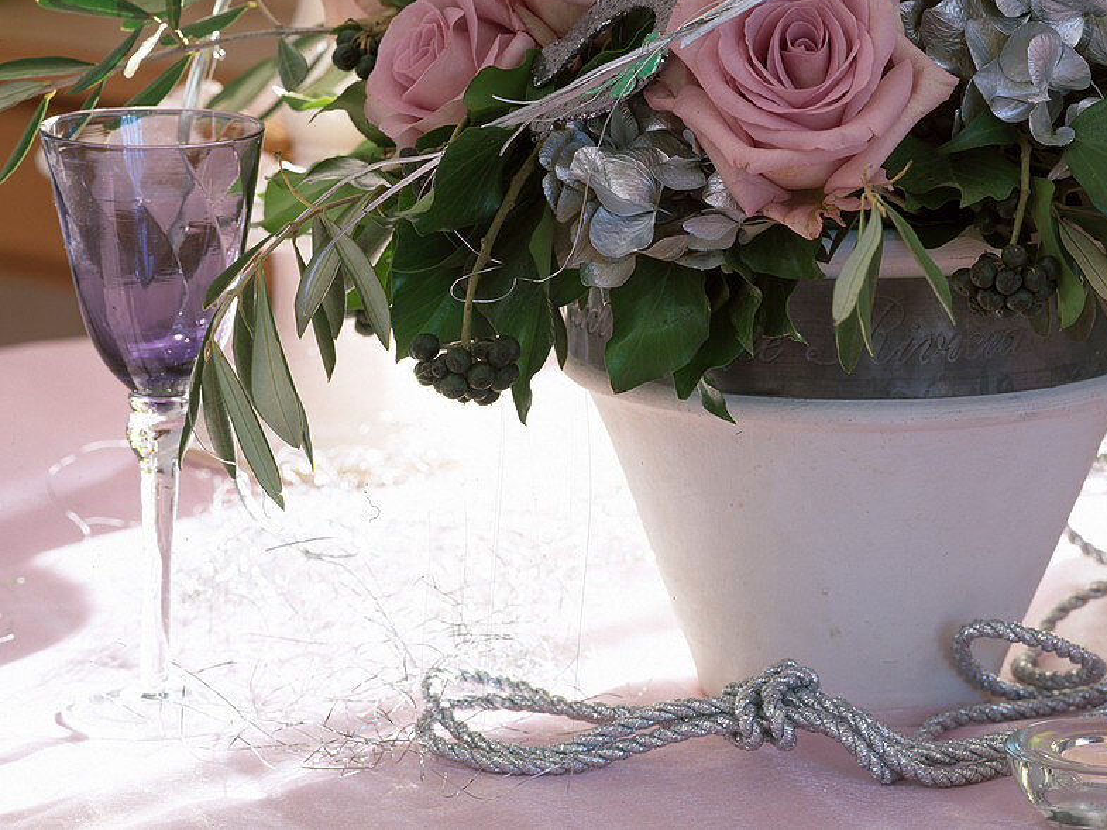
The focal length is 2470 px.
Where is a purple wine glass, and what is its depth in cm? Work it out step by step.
Pixel: (153, 303)
Endpoints: (148, 732), (153, 107)
Apparent size = sqrt((153 - 148)**2 + (732 - 107)**2) = 625 px
Real size ~ 19.0 cm
Distance from the camera = focal length * real size / apparent size = 2470 * 19.0 / 625 = 75.1 cm
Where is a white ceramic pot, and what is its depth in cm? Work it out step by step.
Pixel: (859, 513)
Endpoints: (655, 546), (1087, 471)
Apparent size = sqrt((1087 - 655)**2 + (546 - 471)**2) = 438 px
Real size ~ 13.4 cm
Distance from the camera = focal length * real size / apparent size = 2470 * 13.4 / 438 = 75.6 cm
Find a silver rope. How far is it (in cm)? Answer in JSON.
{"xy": [920, 748], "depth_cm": 72.9}
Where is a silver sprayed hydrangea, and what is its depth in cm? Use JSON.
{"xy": [1076, 40], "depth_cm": 69.0}
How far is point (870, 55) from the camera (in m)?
0.671
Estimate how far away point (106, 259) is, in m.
0.747
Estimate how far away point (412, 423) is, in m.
1.024
